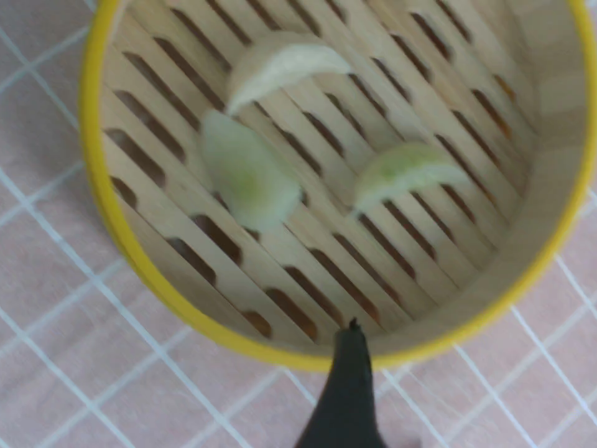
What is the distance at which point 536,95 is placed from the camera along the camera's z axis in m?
0.267

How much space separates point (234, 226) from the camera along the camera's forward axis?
24.3 cm

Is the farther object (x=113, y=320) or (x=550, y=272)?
(x=550, y=272)

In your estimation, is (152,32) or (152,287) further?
(152,32)

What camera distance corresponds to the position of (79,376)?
25.4cm

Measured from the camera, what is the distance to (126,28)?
0.229 meters

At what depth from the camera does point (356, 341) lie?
0.346 ft

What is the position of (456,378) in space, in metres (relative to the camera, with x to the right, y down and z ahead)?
(0.085, 0.083, 0.306)

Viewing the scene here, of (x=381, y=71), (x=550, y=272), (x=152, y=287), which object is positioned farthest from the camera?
(x=550, y=272)

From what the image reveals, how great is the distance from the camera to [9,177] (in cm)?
24.1

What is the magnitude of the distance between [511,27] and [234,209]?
0.150 meters

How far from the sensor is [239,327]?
24.2cm

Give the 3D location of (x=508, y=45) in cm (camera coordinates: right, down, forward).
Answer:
(9.6, -8.2, 26.4)

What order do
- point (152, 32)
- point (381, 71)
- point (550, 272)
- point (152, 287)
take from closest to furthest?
point (152, 287)
point (152, 32)
point (381, 71)
point (550, 272)

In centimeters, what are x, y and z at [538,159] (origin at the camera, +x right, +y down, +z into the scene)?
(11.3, -3.0, 27.2)

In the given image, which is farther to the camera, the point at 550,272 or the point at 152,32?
the point at 550,272

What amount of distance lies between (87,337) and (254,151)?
0.114 metres

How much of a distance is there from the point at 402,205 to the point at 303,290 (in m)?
0.060

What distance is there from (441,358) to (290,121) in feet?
0.502

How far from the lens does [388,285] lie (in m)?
0.261

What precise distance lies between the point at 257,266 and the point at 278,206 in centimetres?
2.8

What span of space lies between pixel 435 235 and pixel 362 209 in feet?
0.126

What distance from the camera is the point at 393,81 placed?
0.862 feet
